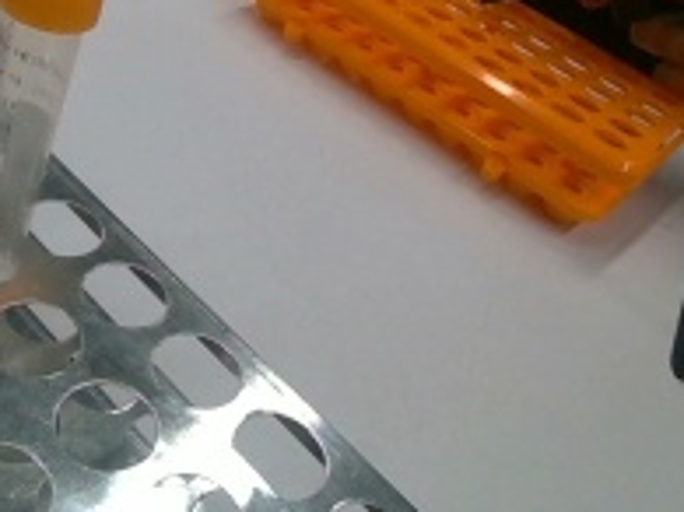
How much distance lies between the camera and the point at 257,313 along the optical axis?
0.902 feet

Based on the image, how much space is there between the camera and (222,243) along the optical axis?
295mm

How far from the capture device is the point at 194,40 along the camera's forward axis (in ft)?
1.33

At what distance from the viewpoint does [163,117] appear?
0.34 m

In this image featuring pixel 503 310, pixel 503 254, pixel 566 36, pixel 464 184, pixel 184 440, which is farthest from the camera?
pixel 566 36

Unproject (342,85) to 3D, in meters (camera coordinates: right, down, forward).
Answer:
(-0.001, -0.095, 0.425)

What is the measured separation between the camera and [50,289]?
15.1 centimetres

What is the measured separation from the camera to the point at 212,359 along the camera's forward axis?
15.6 cm

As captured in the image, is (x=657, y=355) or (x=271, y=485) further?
(x=657, y=355)

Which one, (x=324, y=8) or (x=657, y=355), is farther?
(x=324, y=8)

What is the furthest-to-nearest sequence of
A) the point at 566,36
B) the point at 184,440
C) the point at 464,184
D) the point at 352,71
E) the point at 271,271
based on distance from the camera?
the point at 566,36 > the point at 352,71 > the point at 464,184 > the point at 271,271 > the point at 184,440

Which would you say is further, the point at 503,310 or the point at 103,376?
the point at 503,310

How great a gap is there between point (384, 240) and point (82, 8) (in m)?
0.21

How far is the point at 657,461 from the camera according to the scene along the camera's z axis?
29.9 centimetres

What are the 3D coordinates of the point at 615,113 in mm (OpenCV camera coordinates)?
(132, -70, 395)

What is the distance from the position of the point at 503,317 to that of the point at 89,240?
0.20 meters

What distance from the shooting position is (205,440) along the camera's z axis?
0.464ft

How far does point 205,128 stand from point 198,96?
0.03m

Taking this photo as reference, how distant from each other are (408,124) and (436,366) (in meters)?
0.17

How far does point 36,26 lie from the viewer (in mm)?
137

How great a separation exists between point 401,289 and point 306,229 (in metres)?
0.05

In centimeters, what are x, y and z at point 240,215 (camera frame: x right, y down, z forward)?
(-4.2, -1.7, 31.1)

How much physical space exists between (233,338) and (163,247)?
128 mm
